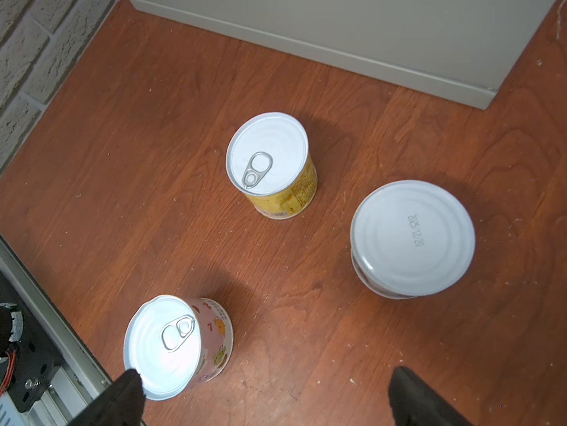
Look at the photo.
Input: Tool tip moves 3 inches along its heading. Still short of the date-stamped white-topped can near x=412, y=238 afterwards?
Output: yep
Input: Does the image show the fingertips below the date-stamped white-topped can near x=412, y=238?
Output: Yep.
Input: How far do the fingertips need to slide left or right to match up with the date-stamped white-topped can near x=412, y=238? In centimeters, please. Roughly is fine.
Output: It's 10 centimeters right.
